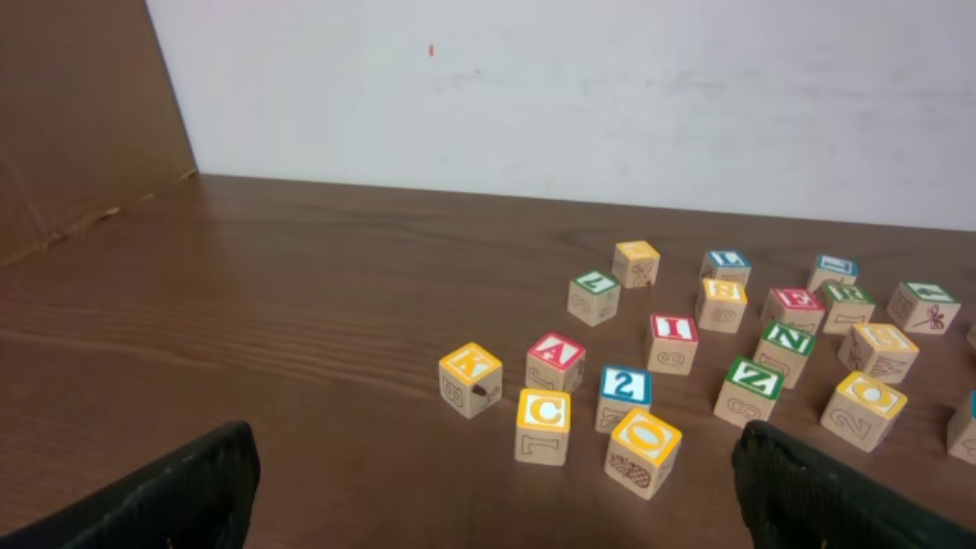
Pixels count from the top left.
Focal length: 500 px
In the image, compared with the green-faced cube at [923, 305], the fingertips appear lower.
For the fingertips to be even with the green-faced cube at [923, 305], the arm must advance 26.1 cm.
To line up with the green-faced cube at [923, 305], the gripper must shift right.
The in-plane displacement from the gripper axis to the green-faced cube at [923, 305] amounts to 33.5 cm right and 11.7 cm down.
